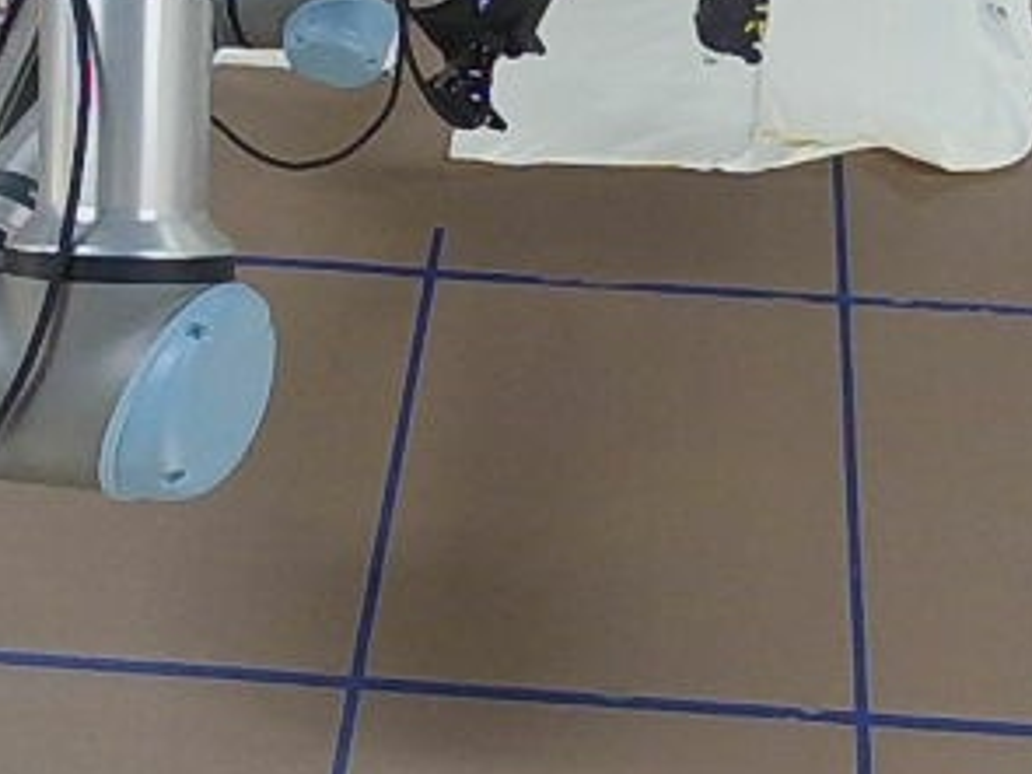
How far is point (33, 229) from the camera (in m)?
0.651
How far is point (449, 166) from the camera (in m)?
1.323
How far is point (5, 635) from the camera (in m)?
1.042
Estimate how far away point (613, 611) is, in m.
1.059
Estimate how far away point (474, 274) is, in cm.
125.6
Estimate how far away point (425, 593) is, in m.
1.065
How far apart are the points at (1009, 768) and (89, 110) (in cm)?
79.7
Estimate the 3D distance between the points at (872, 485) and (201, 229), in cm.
65.8
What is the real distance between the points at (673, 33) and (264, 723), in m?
0.844
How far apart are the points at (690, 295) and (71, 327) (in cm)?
69.3
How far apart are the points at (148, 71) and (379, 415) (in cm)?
55.7
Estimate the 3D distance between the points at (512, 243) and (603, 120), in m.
0.186
